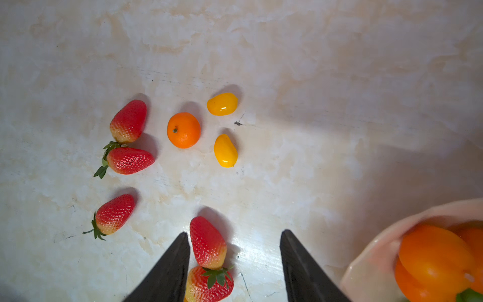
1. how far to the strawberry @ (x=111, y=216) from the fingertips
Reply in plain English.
The strawberry @ (x=111, y=216) is located 21.9 cm from the end effector's fingertips.
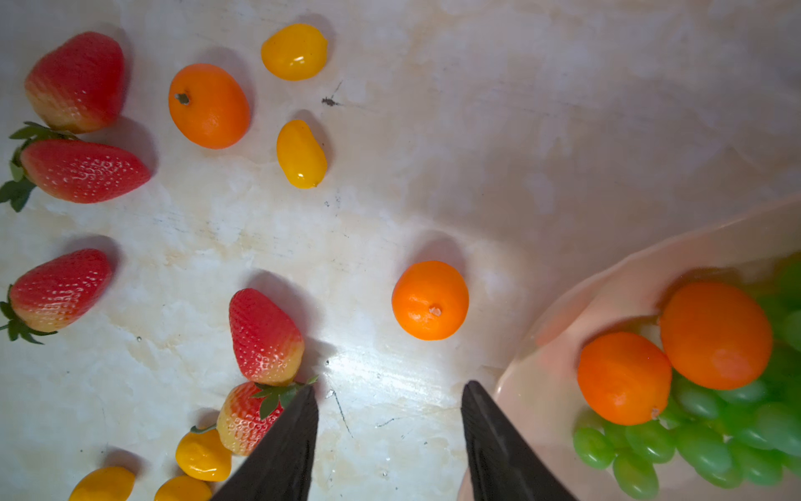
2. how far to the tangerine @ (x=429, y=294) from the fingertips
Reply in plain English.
The tangerine @ (x=429, y=294) is located 6.7 cm from the end effector's fingertips.
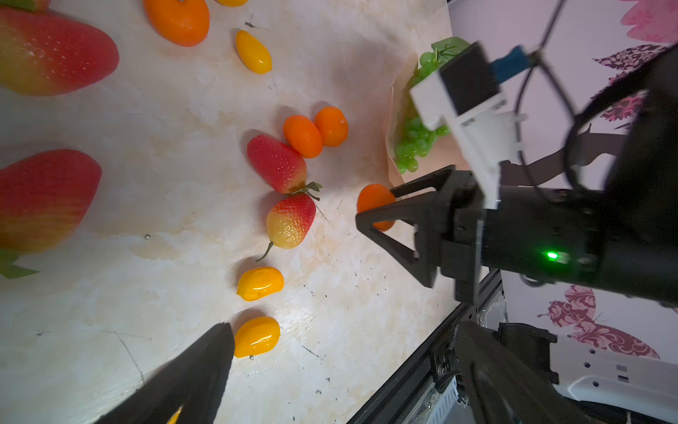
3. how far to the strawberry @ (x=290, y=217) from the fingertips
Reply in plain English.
The strawberry @ (x=290, y=217) is located 12.8 cm from the end effector's fingertips.
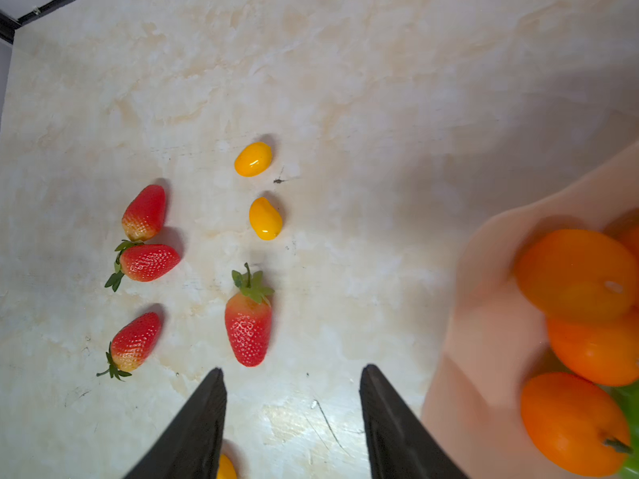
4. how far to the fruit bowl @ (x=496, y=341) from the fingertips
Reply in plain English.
The fruit bowl @ (x=496, y=341) is located 13.6 cm from the end effector's fingertips.
